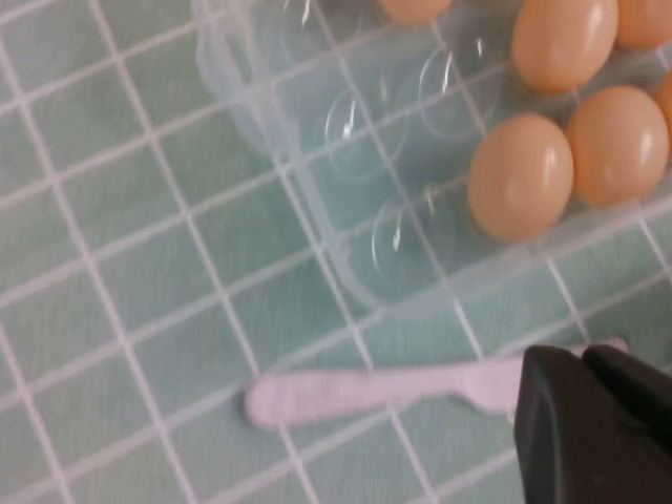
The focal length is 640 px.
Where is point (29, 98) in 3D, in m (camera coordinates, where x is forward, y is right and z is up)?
(0.369, -0.176, 0.092)

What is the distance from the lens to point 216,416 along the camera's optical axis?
1.112ft

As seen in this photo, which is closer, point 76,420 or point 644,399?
point 644,399

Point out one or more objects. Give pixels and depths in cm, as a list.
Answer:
- pink knife (357, 393): 34.0 cm

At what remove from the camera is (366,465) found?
33.4 centimetres

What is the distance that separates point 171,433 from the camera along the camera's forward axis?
1.109 feet

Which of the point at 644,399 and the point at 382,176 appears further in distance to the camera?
the point at 382,176

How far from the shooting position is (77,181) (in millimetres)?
360

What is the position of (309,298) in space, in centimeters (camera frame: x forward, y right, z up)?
(34.7, -1.6, -2.2)

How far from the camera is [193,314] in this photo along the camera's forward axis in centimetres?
34.8

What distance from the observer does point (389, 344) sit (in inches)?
13.51

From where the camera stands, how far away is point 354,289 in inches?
13.63

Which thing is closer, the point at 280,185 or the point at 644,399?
the point at 644,399

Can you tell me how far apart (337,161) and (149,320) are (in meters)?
0.135

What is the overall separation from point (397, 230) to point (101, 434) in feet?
0.627

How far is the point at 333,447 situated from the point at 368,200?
135mm

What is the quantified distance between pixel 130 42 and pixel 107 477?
0.796 ft

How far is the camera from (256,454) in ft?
1.101
